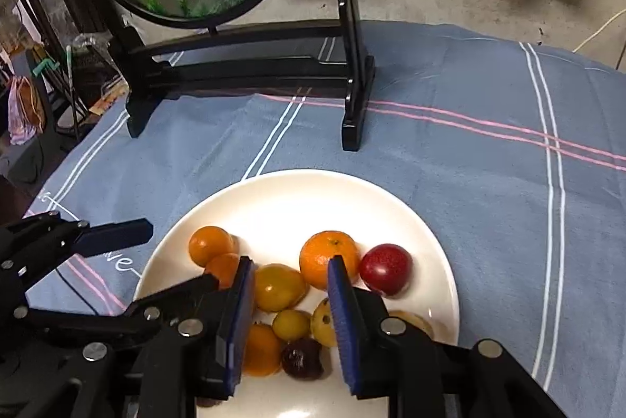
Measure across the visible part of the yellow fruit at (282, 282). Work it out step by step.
Real size: about 3.5 cm
Edge pixels: (282, 264), (282, 311)
Size in the image = 311 - 264 = 47 px
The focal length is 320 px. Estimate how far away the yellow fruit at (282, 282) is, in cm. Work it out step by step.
Depth = focal length * real size / size in the image = 320 * 3.5 / 47 = 23.8 cm
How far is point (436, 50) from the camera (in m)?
0.386
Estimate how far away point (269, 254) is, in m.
0.276
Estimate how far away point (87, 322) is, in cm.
10.4
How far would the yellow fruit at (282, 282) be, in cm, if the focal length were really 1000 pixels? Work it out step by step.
Depth = focal length * real size / size in the image = 1000 * 3.5 / 47 = 74.5 cm
